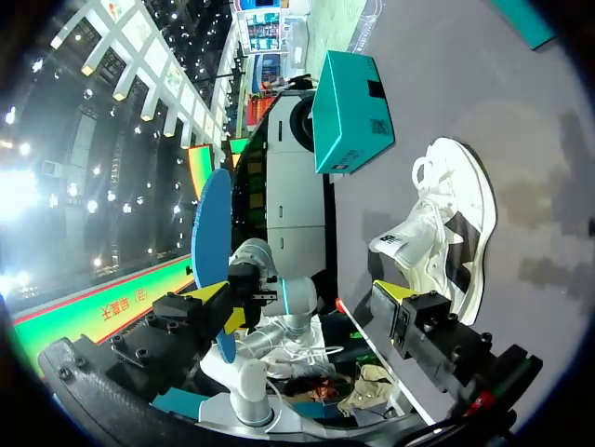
viewer distance to pixel (340, 219) (centimeters)	96
viewer distance to pixel (400, 186) (centimeters)	42
viewer distance to pixel (208, 120) (centimeters)	650
viewer distance to pixel (371, 137) (centimeters)	41
viewer distance to pixel (206, 244) (centimeters)	17
viewer distance to pixel (337, 334) (centimeters)	105
depth to pixel (230, 332) (centimeters)	21
